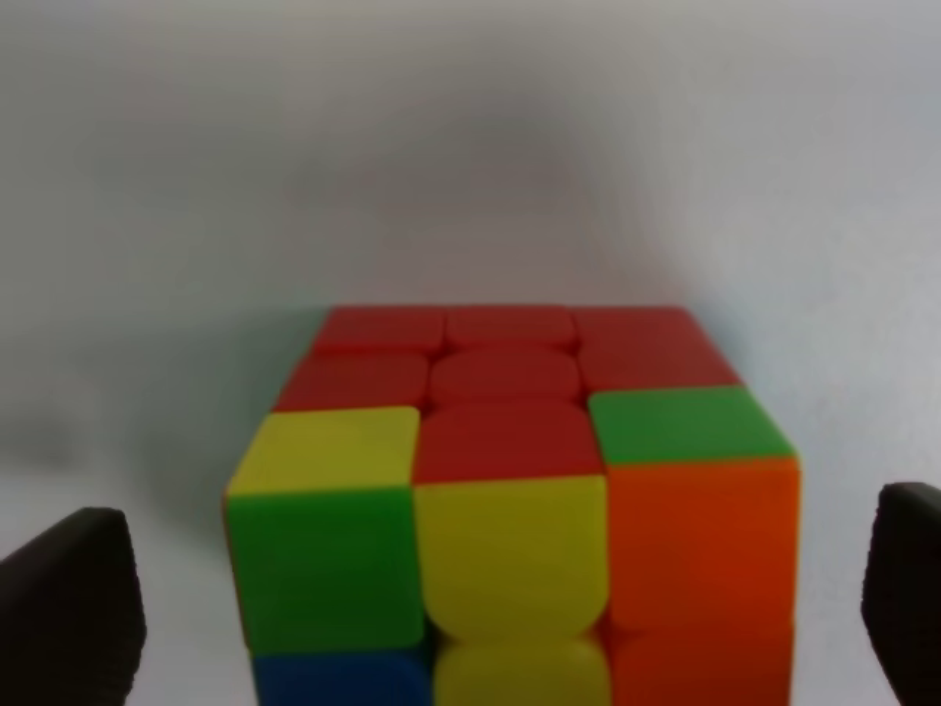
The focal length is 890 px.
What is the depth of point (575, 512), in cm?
8.4
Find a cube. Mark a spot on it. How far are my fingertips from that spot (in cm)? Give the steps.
Where the fingertips would meet: pixel (502, 563), depth ≈ 12.0 cm
Cube: pixel (318, 489), depth ≈ 8.3 cm
Forward = object depth − fingertip depth = 8.3 − 12.0 = -3.7 cm
Right of the fingertips ≈ -1.8 cm
Down from the fingertips ≈ -1.5 cm
Distance = √(forward² + right² + down²) = √((-3.7)² + (-1.8)² + (-1.5)²) = 4.4 cm
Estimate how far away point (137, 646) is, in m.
0.12
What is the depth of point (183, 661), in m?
0.15
